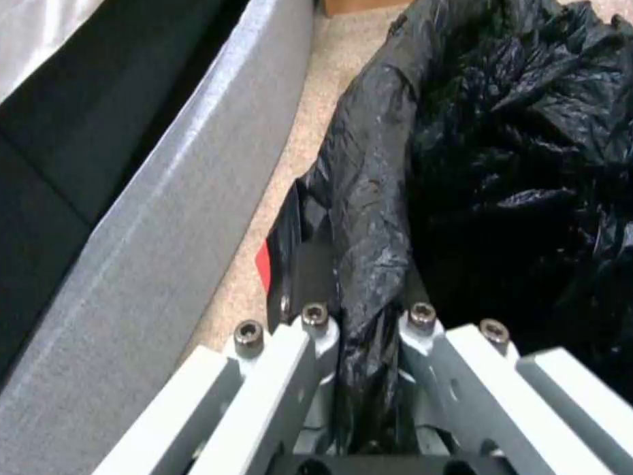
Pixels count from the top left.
Compared with the point at 433,363, is the point at 135,245 farther from the camera? Reply YES or NO.
YES
Taking depth into account, what's the distance between the point at 143,281 and the point at 433,363?
approx. 0.397 metres
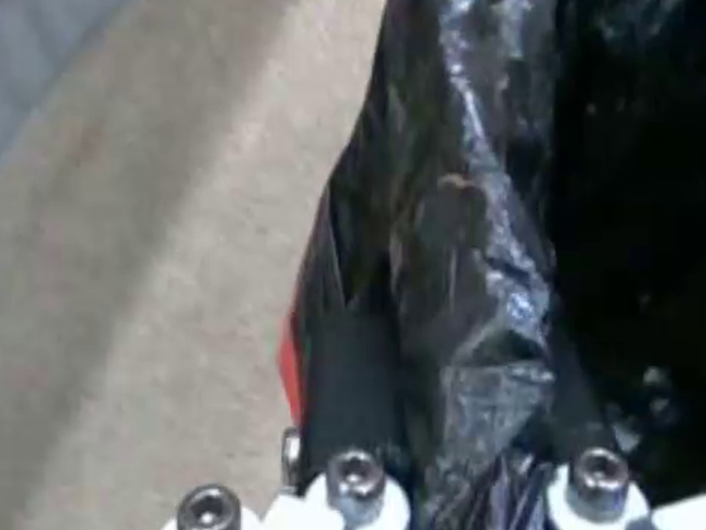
Compared with the point at 458,469, is the point at 372,194 farther from the camera? Reply YES or NO.
YES
Taking depth into account, what's the distance between the point at 262,54 and the point at 53,514?
approx. 0.254 metres
